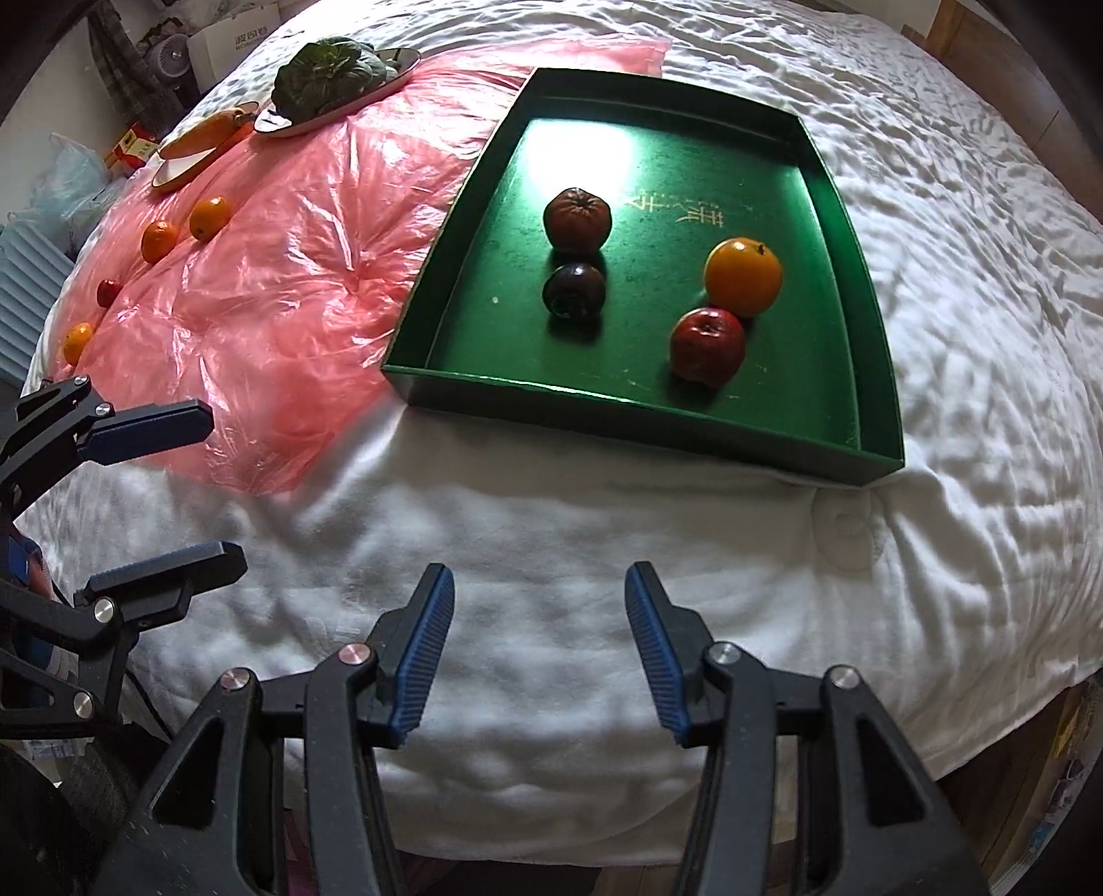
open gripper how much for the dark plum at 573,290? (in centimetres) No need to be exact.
3 cm
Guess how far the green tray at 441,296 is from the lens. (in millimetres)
Estimated at 188 mm.
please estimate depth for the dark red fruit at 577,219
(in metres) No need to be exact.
Around 0.17 m.
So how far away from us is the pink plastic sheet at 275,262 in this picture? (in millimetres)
204 mm.
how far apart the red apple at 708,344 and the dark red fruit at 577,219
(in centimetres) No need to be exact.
The distance is about 8 cm.
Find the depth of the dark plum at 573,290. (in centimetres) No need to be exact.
Maybe 17 cm.
